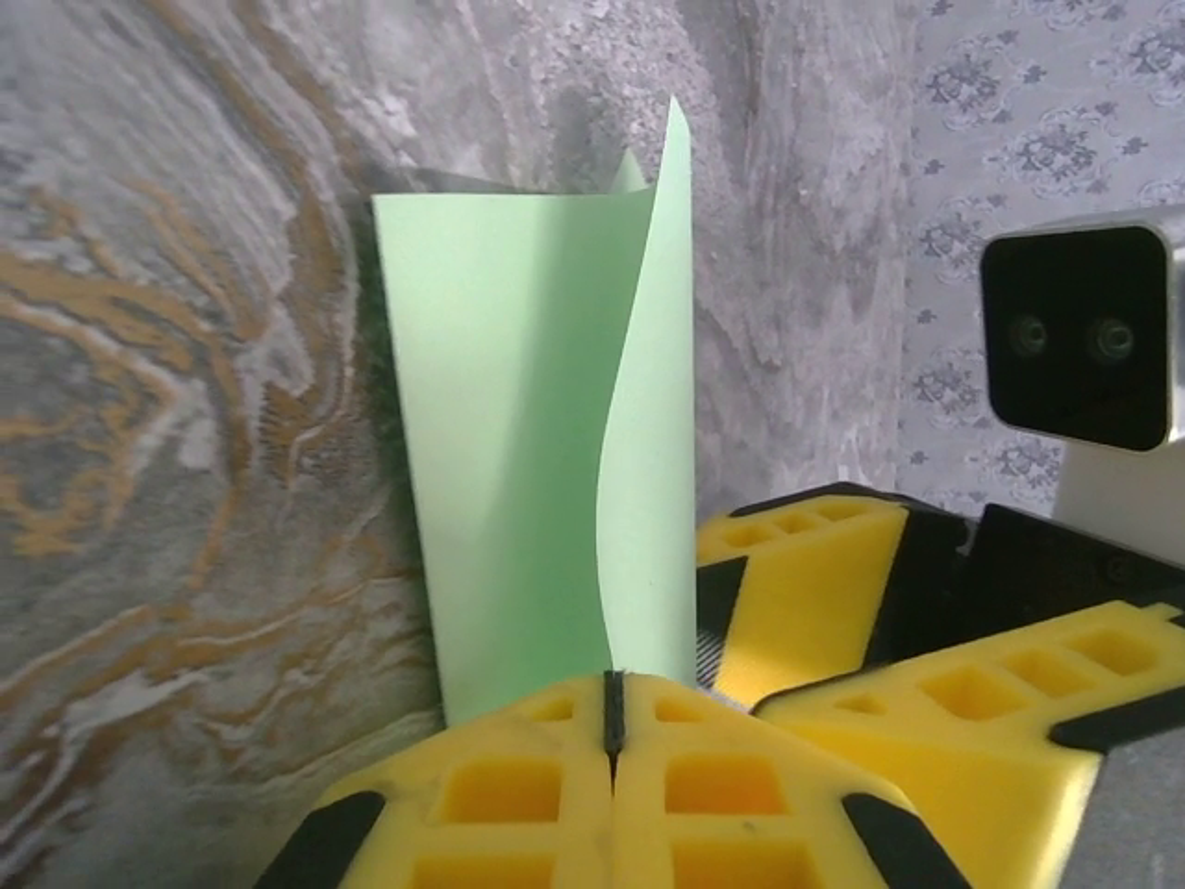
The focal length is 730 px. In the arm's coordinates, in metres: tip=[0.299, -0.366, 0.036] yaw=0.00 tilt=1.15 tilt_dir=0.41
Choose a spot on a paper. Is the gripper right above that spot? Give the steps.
Paper: pixel (541, 306)
Where the gripper would land: (523, 699)
Offset right in the picture ≈ 0.004 m
Offset up in the picture ≈ 0.054 m
Picture right, in the arm's axes = (cos(yaw), sin(yaw)) = (cos(0.00), sin(0.00)) = (1.000, 0.000)
Picture up, in the arm's axes = (-sin(yaw), cos(yaw)) = (0.000, 1.000)
Move = offset right * picture right + offset up * picture up = 0.004 * (1.000, 0.000) + 0.054 * (0.000, 1.000) = (0.004, 0.054) m
Goal = tip + move = (0.299, -0.366) + (0.004, 0.054) = (0.303, -0.312) m
Distance to move = sqrt(0.004^2 + 0.054^2) = 0.054 m
Lined up (within 0.02 m)? 0.054 >= 0.02, so no
